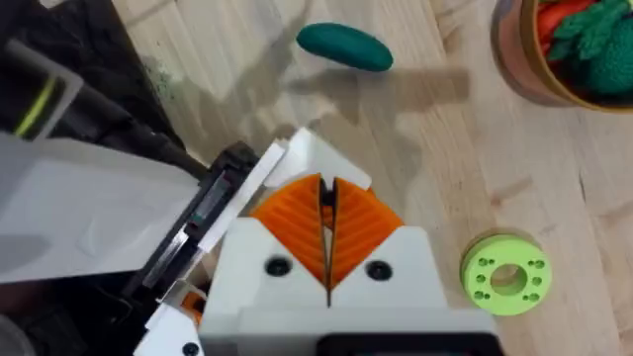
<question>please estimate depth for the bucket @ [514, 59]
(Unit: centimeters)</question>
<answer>29.5 centimeters.</answer>
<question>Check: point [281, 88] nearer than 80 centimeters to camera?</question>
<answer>Yes.</answer>
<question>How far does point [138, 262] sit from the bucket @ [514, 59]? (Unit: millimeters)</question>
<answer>308 millimeters.</answer>
